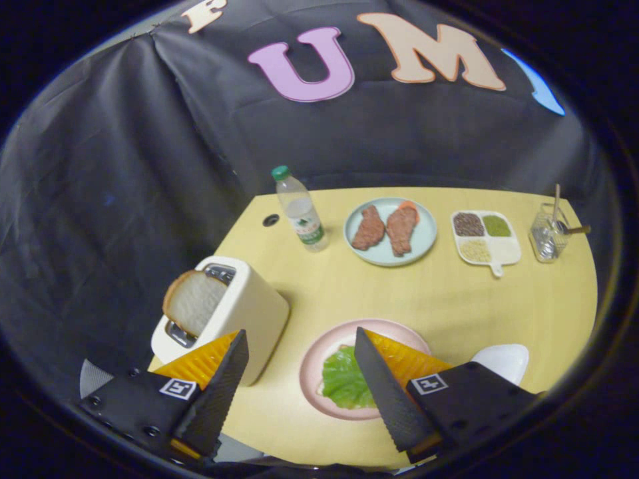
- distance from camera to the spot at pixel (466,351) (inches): 10
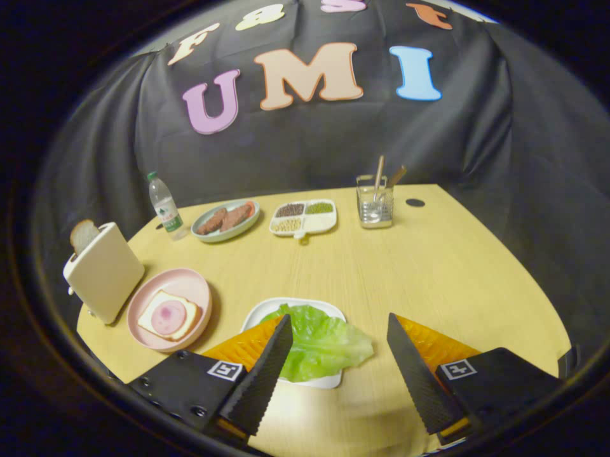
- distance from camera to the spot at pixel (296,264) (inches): 16
